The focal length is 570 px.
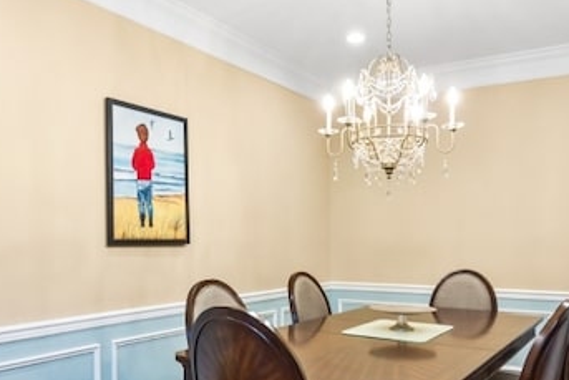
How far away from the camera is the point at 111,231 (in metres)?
3.09

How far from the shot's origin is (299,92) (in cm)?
498

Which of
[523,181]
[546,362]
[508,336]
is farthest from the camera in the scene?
[523,181]

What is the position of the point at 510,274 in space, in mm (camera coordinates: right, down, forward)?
(1790, 682, 4558)

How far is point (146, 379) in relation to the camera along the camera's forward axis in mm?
3252

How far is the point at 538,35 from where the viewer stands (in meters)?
4.19

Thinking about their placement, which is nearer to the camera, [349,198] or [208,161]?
[208,161]

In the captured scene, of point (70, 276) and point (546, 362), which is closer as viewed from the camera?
point (546, 362)

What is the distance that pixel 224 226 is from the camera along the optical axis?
3.99 m

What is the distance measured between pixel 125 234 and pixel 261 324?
1.79 meters

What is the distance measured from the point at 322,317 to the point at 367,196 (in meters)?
2.23

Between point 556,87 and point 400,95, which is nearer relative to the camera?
point 400,95

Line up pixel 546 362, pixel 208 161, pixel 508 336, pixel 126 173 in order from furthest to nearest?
pixel 208 161 → pixel 126 173 → pixel 508 336 → pixel 546 362

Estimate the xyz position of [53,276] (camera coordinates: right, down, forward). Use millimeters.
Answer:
(-1148, 431, 2778)

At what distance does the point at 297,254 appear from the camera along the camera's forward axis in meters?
4.83

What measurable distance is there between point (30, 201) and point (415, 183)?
128 inches

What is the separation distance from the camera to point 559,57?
4.47 metres

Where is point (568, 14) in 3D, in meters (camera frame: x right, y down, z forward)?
(1.80, -1.11, 3.81)

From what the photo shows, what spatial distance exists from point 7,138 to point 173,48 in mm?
1301

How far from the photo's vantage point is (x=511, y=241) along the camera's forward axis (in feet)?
15.0

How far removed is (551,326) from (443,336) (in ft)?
2.78

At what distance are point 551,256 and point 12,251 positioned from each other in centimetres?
378

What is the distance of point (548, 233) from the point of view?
14.6ft
